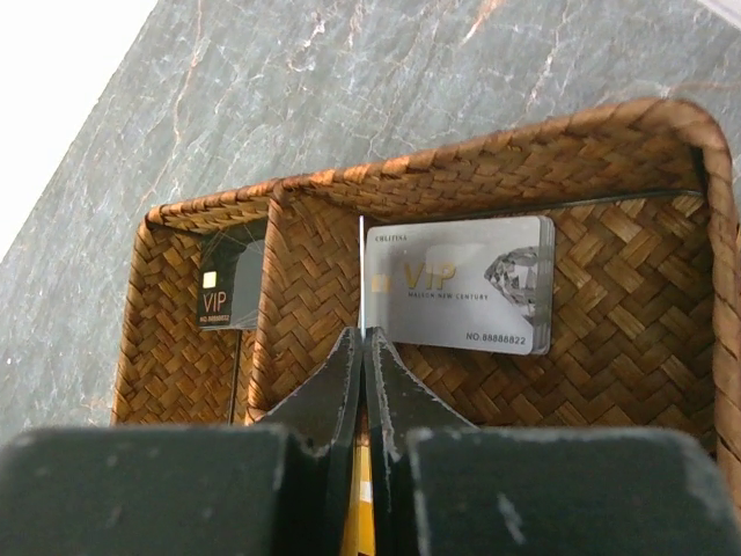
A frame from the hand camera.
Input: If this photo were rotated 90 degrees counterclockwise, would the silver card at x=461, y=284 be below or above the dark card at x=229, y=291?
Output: Above.
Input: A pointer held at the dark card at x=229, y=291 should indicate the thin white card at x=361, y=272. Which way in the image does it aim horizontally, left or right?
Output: Right.
